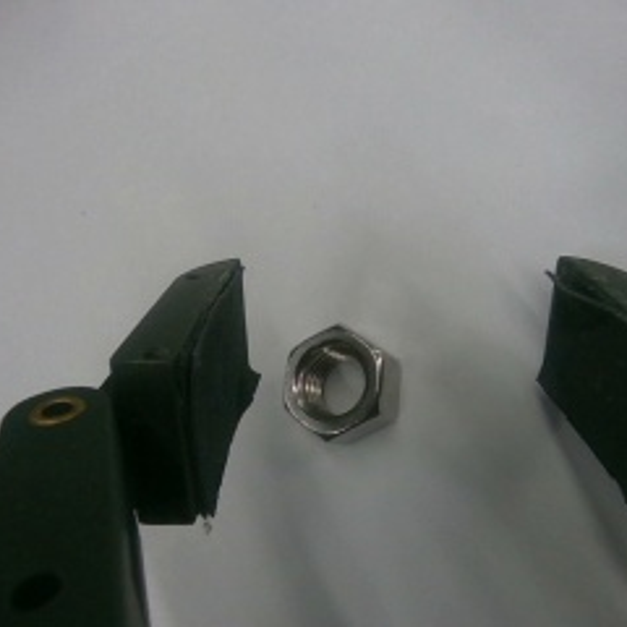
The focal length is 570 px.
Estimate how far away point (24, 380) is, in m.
0.15
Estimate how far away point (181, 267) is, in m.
0.14
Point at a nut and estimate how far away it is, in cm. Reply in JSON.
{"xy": [335, 346], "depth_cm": 10.9}
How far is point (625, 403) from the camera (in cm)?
7.4
